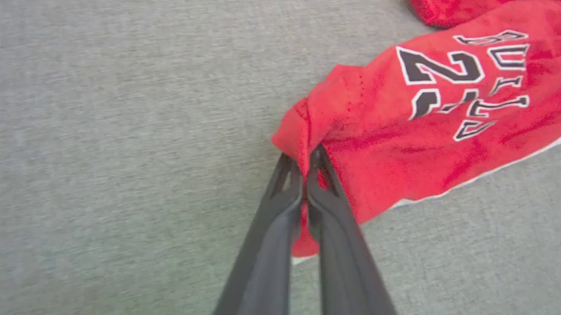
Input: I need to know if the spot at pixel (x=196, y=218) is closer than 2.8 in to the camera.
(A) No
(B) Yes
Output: (A)
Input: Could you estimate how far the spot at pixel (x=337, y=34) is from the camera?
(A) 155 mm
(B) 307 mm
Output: (A)
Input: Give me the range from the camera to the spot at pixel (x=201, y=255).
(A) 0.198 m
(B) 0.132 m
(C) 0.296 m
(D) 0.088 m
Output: (B)
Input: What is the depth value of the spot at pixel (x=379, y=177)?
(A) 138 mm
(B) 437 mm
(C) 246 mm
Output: (A)
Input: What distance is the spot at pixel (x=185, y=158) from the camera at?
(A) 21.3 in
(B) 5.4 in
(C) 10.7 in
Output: (B)
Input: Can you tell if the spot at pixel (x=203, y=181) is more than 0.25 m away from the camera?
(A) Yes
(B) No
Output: (B)
